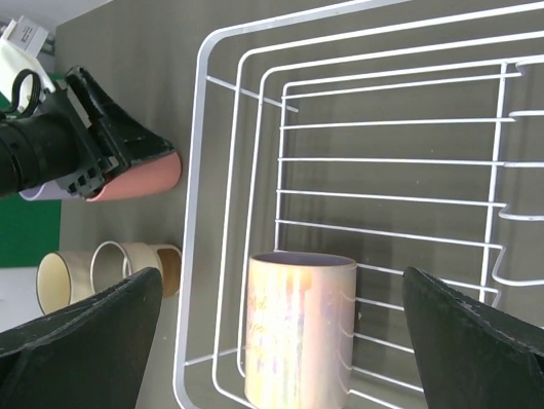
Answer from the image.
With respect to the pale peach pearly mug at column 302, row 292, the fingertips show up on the left side of the frame.
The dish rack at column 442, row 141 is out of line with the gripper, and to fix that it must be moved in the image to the left.
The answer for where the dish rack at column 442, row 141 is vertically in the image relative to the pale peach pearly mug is up.
